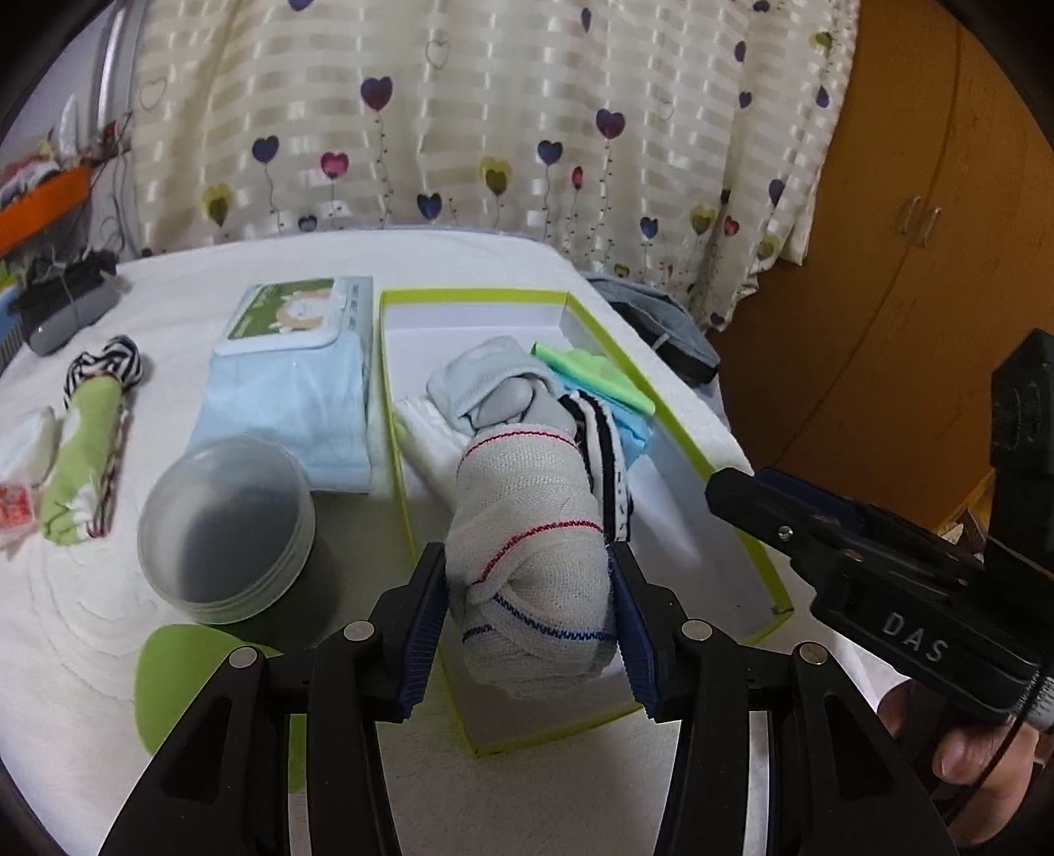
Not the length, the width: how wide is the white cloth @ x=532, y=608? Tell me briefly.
Roughly 41 mm.
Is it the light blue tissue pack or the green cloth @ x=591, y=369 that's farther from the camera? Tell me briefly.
That would be the green cloth.
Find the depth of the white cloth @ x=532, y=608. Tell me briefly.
Around 86 mm.
